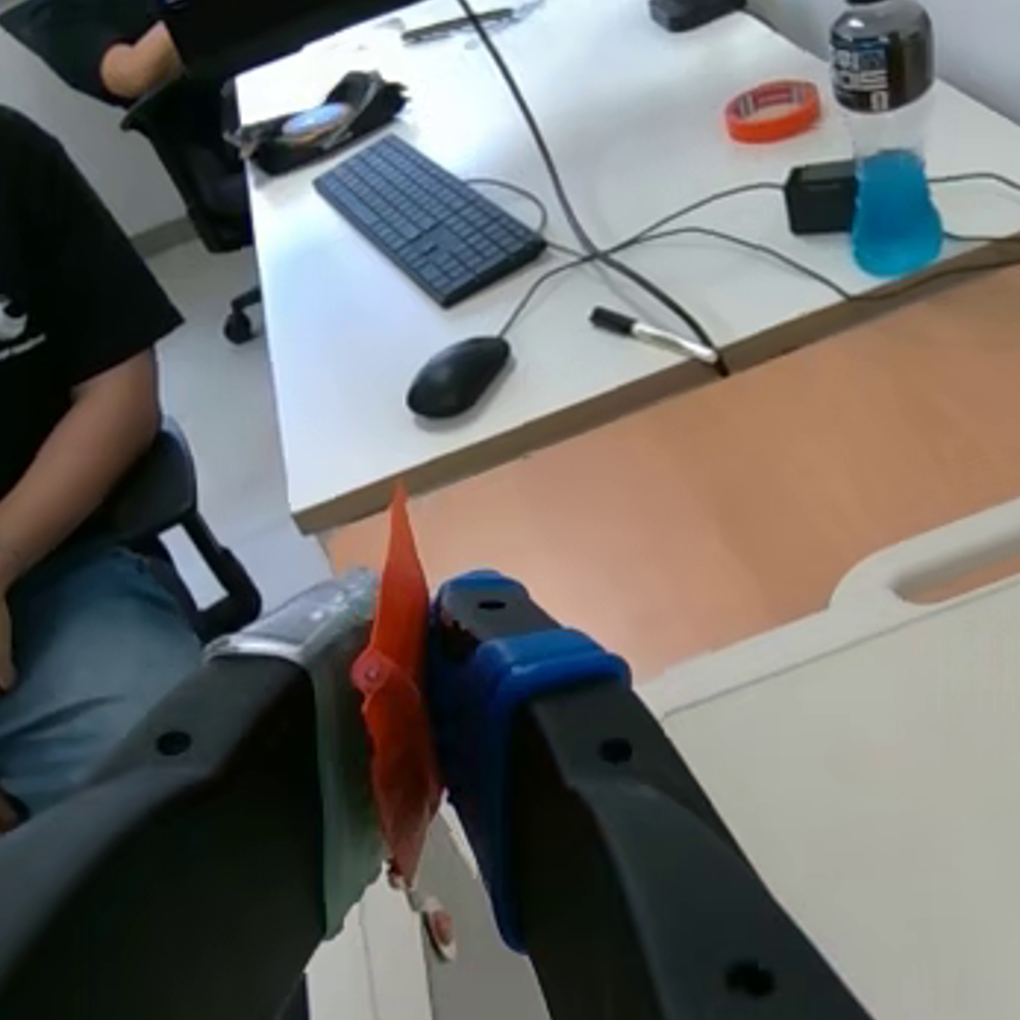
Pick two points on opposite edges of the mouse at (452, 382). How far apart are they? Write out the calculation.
Actual size ≈ 9.3 cm
Opposite edges: (419, 416), (496, 339)
Apparent size = √((496 − 419)² + (416 − 339)²) = 109 px
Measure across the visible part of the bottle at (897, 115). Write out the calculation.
Actual size ≈ 5.7 cm
Opposite edges: (847, 117), (926, 114)
Apparent size = √((926 − 847)² + (117 − 114)²) = 79 px
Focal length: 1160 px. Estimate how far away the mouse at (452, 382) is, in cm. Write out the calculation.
Distance from the camera = focal length × actual size ÷ apparent size = 1160 × 9.3 ÷ 109 = 99.0 cm
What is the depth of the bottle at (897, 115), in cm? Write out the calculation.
Distance from the camera = focal length × actual size ÷ apparent size = 1160 × 5.7 ÷ 79 = 83.7 cm
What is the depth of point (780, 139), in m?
1.094
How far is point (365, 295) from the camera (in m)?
1.110
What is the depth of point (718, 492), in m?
0.784
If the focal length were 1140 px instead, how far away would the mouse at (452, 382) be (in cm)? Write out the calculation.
Distance from the camera = focal length × actual size ÷ apparent size = 1140 × 9.3 ÷ 109 = 97.3 cm
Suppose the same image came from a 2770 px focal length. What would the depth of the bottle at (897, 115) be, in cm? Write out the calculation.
Distance from the camera = focal length × actual size ÷ apparent size = 2770 × 5.7 ÷ 79 = 199.9 cm
